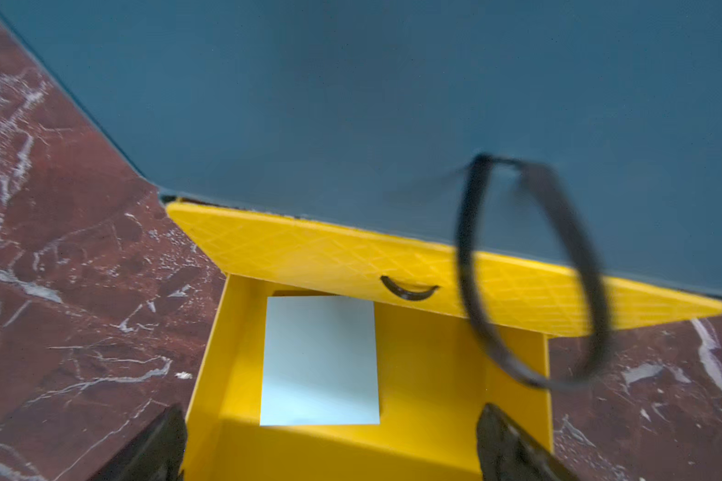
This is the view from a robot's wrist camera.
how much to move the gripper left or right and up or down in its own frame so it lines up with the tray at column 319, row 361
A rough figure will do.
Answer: 1 centimetre to the left and 7 centimetres down
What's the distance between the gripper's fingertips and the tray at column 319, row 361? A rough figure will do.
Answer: 12 centimetres
